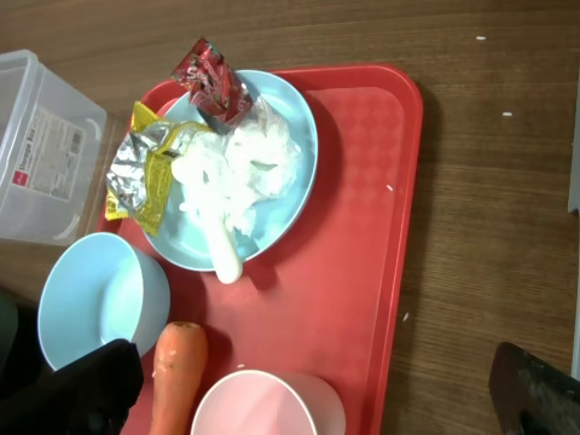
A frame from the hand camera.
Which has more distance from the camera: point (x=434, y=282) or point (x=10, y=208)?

Farther: point (x=10, y=208)

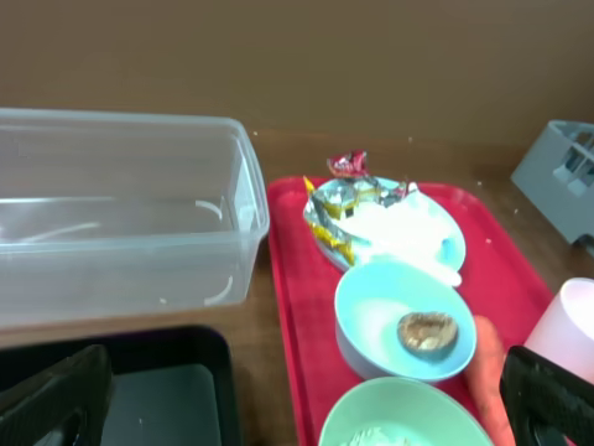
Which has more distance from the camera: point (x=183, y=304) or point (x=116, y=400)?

Farther: point (x=183, y=304)

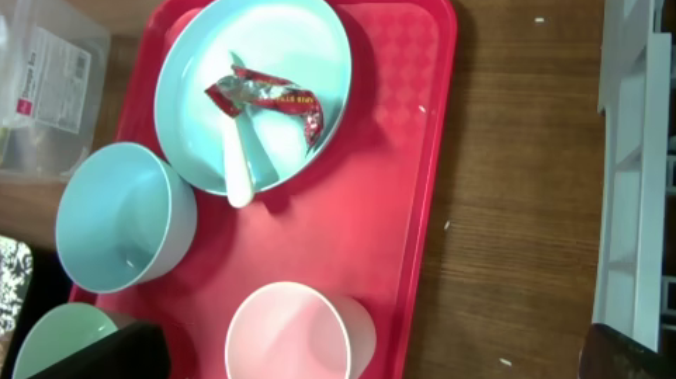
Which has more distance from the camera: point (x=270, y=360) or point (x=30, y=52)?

Farther: point (x=30, y=52)

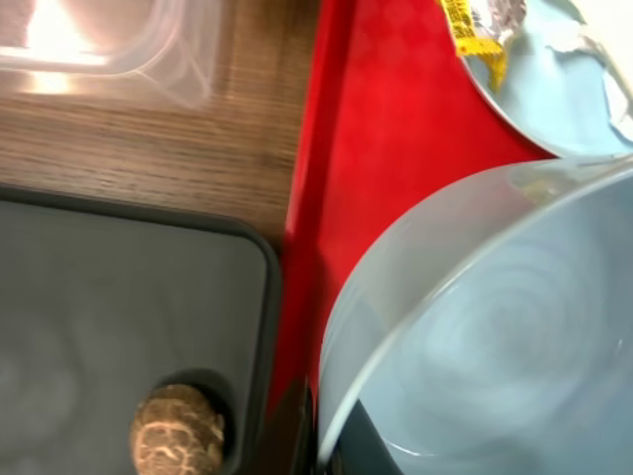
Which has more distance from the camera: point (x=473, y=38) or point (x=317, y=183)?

Farther: point (x=317, y=183)

